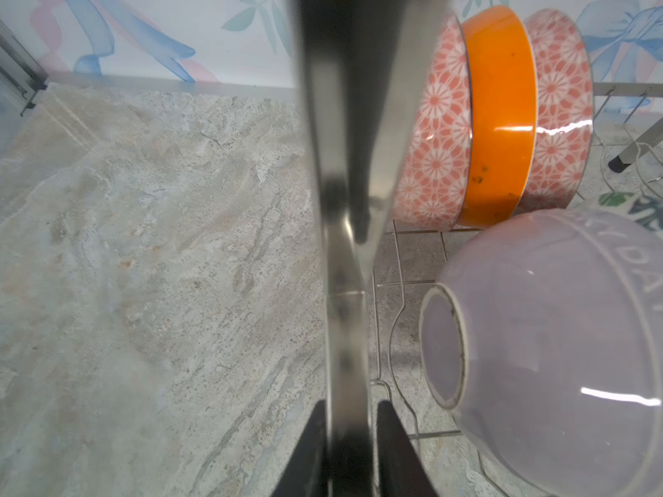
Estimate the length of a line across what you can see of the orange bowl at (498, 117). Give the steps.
Actual size ≈ 2.6 cm
Opposite edges: (472, 116), (536, 118)
Apparent size = √((536 − 472)² + (118 − 116)²) = 64 px
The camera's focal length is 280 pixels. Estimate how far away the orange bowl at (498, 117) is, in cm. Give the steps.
Distance from the camera = focal length × actual size / apparent size = 280 × 2.6 / 64 = 11.4 cm
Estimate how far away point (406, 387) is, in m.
0.211
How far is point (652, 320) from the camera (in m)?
0.080
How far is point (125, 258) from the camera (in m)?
0.238
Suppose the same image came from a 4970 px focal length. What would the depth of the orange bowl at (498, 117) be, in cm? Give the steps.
Distance from the camera = focal length × actual size / apparent size = 4970 × 2.6 / 64 = 201.9 cm
